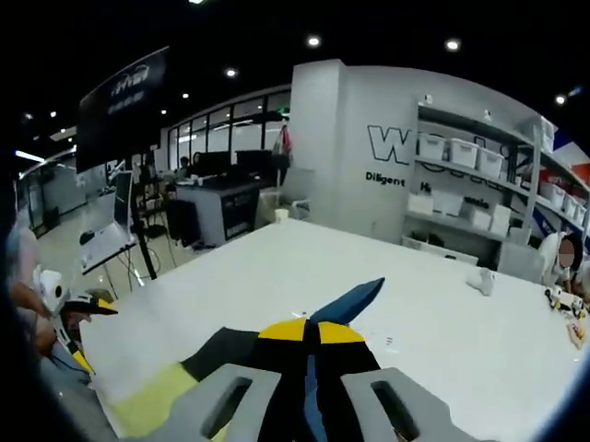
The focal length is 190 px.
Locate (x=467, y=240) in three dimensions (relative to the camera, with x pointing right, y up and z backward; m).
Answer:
(2.047, -0.134, -1.842)

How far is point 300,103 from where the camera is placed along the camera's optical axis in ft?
7.365

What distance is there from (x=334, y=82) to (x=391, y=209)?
183.7cm

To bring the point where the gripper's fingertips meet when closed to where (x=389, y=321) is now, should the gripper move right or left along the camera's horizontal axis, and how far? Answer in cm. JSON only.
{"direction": "right", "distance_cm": 21.1}

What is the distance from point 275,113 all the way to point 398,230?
2974mm

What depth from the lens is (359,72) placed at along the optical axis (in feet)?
6.422

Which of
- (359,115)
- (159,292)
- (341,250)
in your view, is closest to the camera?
(159,292)

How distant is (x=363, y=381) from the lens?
0.052 m

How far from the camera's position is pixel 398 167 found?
2175mm

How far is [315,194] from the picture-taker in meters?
2.547

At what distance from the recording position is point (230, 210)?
2.187 meters

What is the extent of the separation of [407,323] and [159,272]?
91.54 inches

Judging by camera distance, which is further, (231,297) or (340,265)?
(340,265)

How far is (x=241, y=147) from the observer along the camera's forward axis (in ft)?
12.386

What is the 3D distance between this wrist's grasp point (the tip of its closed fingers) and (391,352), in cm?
36.8

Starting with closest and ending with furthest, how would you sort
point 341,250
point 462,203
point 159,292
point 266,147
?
point 159,292 < point 341,250 < point 462,203 < point 266,147

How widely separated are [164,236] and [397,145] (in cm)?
363.0

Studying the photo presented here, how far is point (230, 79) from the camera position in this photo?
3142 millimetres

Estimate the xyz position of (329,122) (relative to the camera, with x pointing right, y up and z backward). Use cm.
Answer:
(29.5, 135.6, -216.5)

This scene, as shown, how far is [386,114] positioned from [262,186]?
190.1cm

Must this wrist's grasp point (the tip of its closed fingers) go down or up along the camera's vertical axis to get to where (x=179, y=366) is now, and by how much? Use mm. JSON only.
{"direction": "down", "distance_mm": 230}

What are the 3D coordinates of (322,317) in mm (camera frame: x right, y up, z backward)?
(11, -58, -121)

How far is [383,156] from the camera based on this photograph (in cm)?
223.4

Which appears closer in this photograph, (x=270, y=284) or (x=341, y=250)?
(x=270, y=284)

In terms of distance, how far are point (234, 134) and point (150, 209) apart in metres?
2.537

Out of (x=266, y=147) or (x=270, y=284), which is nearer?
(x=270, y=284)

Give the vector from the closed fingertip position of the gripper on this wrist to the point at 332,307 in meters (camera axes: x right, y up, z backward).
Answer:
(0.007, 0.001, -0.003)
